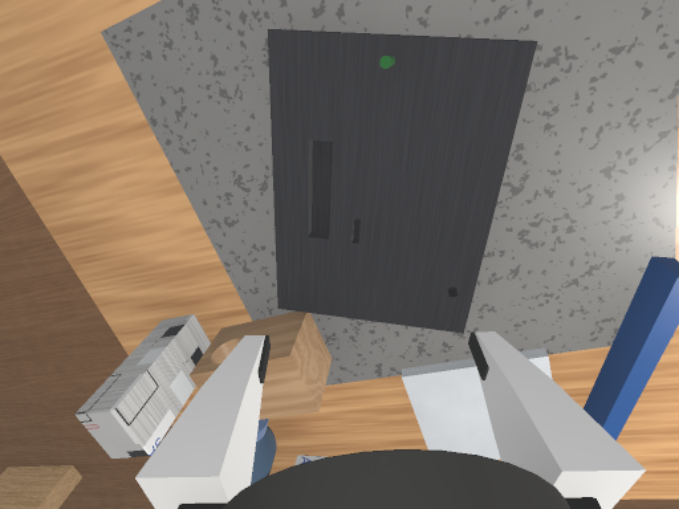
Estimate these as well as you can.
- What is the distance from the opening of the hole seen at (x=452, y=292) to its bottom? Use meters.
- Around 0.008 metres.
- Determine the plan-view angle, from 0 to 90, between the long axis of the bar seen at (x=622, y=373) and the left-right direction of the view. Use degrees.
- Around 89°.
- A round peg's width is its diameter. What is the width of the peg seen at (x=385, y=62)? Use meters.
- Around 0.004 metres.
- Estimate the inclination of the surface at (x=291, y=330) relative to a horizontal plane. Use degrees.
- Around 90°.
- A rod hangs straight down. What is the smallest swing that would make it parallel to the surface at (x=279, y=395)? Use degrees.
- Around 90°.
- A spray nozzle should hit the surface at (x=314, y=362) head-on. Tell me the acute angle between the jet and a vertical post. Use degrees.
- Around 90°.
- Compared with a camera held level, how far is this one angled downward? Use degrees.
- Around 61°.
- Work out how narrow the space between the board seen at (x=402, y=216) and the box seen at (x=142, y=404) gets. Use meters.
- Around 0.072 metres.
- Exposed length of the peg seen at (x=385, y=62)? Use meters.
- Around 0.051 metres.
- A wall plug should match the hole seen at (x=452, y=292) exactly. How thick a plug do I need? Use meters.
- Around 0.007 metres.
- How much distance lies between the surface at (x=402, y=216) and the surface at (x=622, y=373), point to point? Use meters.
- Around 0.163 metres.
